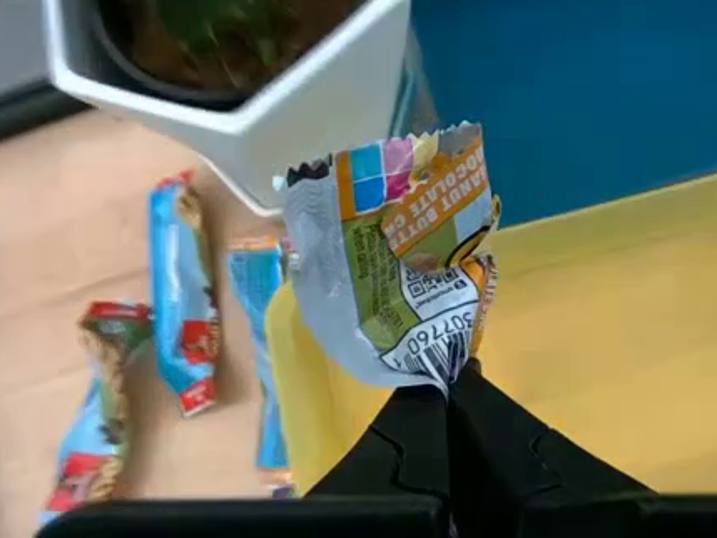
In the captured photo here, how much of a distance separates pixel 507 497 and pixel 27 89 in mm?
382

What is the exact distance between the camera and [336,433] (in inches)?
10.58

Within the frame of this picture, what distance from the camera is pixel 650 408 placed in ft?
0.851

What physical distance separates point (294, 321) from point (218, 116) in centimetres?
9.0

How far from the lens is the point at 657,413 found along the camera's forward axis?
0.258m

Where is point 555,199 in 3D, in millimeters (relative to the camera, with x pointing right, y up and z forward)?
(108, 38, 292)

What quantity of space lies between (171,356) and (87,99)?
139 mm

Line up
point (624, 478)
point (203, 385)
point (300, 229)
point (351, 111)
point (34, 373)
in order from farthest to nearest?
point (34, 373)
point (203, 385)
point (351, 111)
point (300, 229)
point (624, 478)

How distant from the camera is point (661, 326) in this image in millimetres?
267

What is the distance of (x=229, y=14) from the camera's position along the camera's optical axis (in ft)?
0.634

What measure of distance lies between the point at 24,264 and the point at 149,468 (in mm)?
148

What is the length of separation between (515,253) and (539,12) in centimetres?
16.3

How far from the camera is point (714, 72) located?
0.293m

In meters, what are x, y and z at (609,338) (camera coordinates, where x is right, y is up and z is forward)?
(0.129, -0.036, 0.270)

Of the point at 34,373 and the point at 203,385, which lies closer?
the point at 203,385

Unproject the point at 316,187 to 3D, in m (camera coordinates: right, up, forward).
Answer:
(-0.007, 0.014, 0.092)

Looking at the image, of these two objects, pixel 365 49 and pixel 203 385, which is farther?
pixel 203 385

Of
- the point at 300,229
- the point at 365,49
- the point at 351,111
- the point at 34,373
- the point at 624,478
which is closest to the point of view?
the point at 624,478

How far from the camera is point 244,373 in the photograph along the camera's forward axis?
0.298m

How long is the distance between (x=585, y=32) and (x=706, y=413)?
22.0 cm

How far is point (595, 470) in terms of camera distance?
61 millimetres

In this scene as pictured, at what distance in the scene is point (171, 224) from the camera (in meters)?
0.298

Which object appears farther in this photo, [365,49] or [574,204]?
[574,204]
